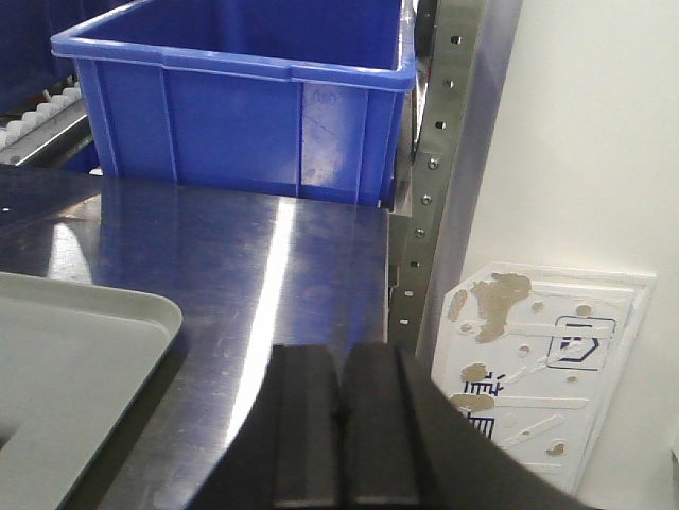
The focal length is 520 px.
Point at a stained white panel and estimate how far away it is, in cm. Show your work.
Position in the image: (540, 352)
Edges: (441, 320), (614, 385)
Size in the image = √((614 - 441)² + (385 - 320)²) = 185 px
True size ≈ 31.2 cm
Depth = focal length × true size / size in the image = 520 × 31.2 / 185 = 87.7 cm
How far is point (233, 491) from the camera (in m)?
0.071
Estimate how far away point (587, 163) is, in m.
0.709
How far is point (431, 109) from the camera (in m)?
0.643
